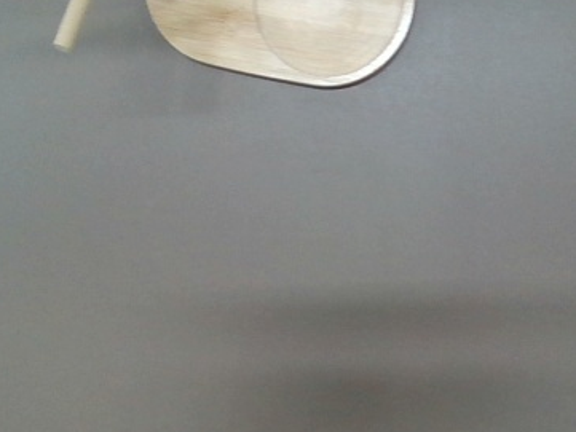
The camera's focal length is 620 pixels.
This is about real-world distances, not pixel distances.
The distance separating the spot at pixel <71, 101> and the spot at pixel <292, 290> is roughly 25 centimeters.
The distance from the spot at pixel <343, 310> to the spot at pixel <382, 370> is 6 centimeters.
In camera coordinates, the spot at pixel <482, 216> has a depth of 49 centimeters.
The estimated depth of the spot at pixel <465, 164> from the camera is 49 centimeters.
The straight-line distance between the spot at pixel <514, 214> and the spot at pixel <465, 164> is 6 centimeters.
